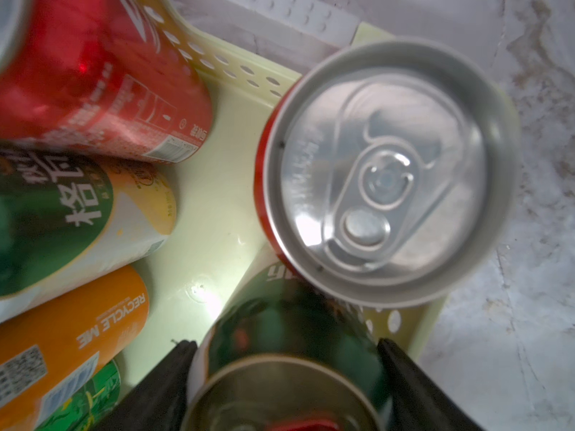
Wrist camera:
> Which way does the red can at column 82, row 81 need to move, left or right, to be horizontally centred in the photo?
right
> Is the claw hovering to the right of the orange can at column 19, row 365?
Yes.
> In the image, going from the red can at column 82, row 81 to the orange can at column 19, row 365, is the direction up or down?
down
